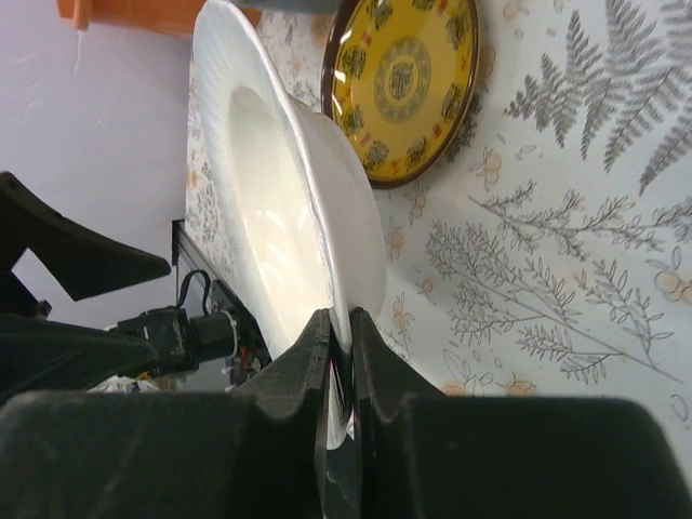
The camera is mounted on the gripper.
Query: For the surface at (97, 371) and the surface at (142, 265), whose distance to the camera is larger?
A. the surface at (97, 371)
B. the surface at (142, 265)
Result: B.
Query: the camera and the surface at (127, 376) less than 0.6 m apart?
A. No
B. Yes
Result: B.
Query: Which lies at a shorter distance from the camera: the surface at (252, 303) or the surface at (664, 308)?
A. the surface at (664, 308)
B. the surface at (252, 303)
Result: A.
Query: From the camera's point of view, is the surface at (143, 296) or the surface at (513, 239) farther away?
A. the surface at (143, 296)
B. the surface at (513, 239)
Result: A.
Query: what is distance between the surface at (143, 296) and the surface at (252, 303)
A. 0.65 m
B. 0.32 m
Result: A.
